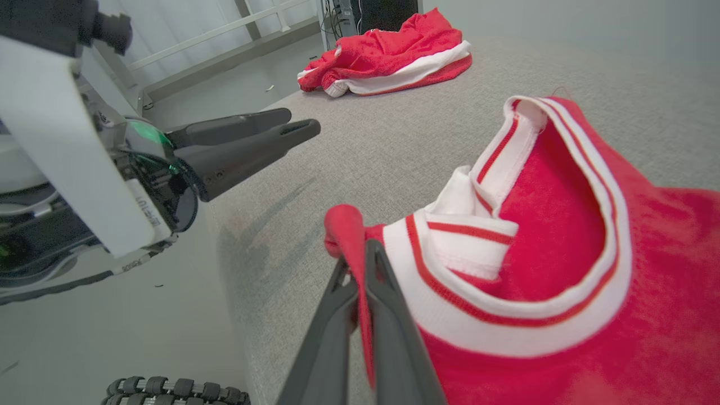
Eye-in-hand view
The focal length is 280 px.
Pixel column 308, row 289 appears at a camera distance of 0.179 meters.
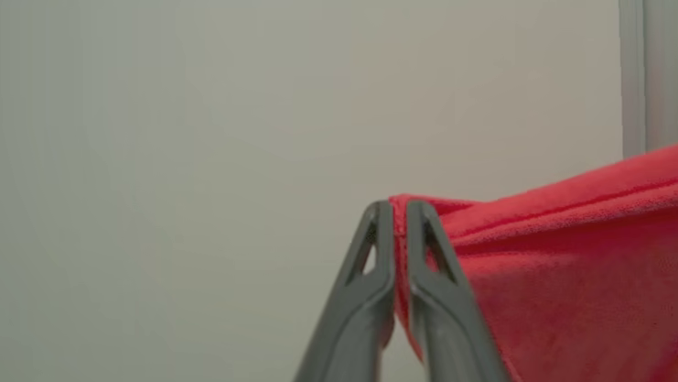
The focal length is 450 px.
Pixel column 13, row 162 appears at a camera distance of 0.411 meters.
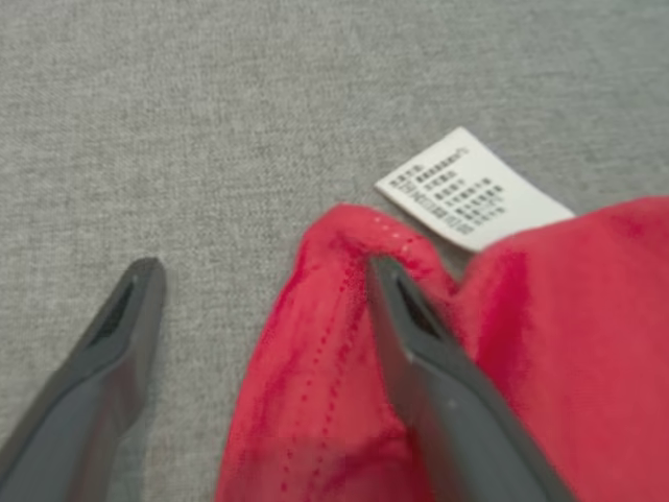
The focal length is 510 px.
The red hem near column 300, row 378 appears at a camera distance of 0.093 meters.
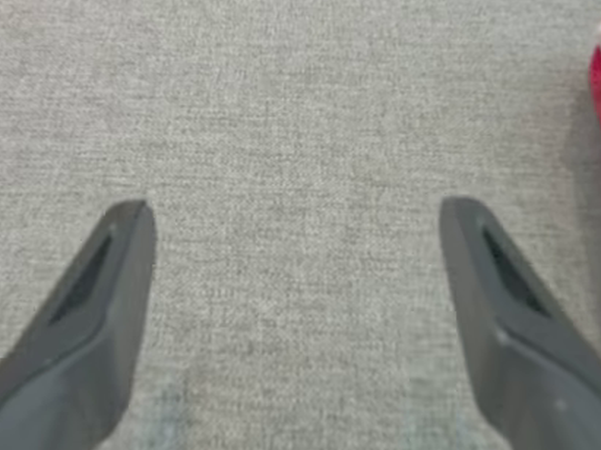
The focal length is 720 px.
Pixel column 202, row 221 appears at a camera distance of 0.160 meters.
